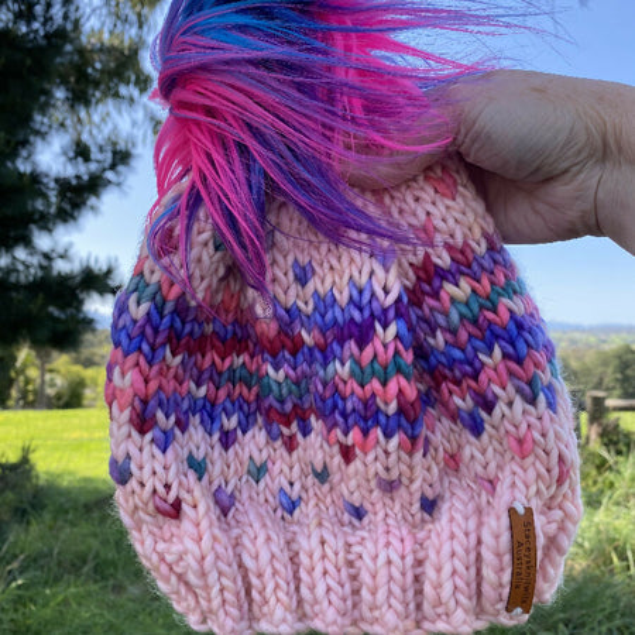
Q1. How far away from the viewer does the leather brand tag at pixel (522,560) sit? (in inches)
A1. 19.6

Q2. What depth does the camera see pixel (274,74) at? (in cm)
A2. 49.2

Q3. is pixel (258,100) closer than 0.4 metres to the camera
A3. no

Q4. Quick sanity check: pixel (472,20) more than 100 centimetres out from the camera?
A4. no

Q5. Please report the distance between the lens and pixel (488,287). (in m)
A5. 0.501

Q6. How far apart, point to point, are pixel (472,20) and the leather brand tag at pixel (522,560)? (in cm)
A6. 26.3

